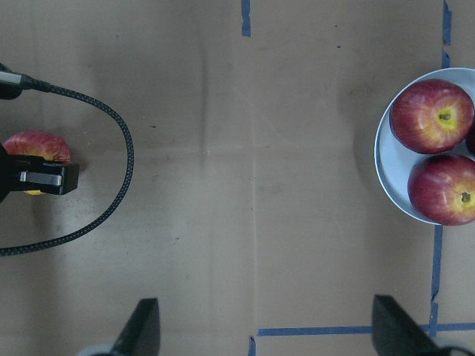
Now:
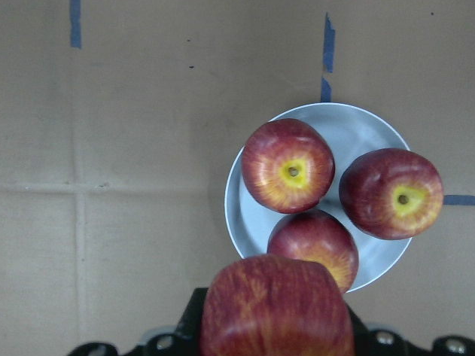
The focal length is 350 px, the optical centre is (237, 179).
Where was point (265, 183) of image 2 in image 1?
[424, 127]
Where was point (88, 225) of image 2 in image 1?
[256, 179]
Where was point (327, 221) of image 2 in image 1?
[462, 158]
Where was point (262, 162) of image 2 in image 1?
[423, 110]
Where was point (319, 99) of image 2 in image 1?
[441, 67]
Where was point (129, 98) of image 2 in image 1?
[290, 74]
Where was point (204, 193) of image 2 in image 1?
[350, 148]
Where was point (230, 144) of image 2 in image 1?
[371, 106]
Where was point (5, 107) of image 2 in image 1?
[190, 87]
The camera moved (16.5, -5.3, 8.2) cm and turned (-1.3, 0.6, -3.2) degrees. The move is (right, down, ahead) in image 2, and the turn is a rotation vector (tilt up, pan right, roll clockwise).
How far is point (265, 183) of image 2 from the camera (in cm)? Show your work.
Same point in image 1: (424, 127)
Lens distortion: small
Without the rotation = (424, 127) rotated by (1.3, -0.6, 3.2) degrees = (423, 130)
Shift in x = 423 - 265 = 158 px
Pixels from centre = 423 - 237 = 186 px
Depth = (focal length × move right - pixels from centre × move ahead) / shift = (350 × 16.5 - 186 × 8.2) / 158 = (5775 - 1525.2) / 158 = 4249.8 / 158 = 26.9 cm
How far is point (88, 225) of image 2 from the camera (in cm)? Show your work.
Same point in image 1: (256, 179)
Lens distortion: small
Without the rotation = (256, 179) rotated by (1.3, -0.6, 3.2) degrees = (253, 172)
Shift in x = 253 - 88 = 165 px
Pixels from centre = 253 - 237 = 16 px
Depth = (focal length × move right - pixels from centre × move ahead) / shift = (350 × 16.5 - 16 × 8.2) / 165 = (5775 - 131.2) / 165 = 5643.8 / 165 = 34.2 cm
